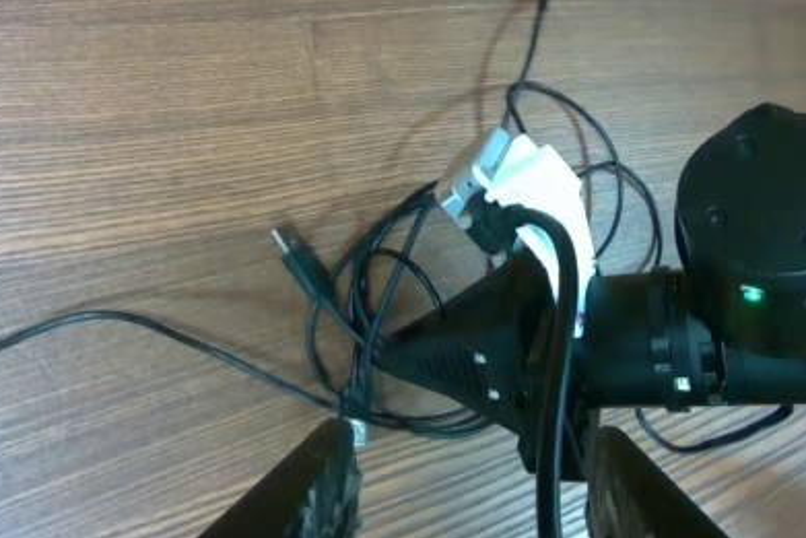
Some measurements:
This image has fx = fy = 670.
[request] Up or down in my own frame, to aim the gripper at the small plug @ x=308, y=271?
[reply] down
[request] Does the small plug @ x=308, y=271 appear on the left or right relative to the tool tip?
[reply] left
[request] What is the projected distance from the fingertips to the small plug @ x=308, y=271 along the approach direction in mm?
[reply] 219
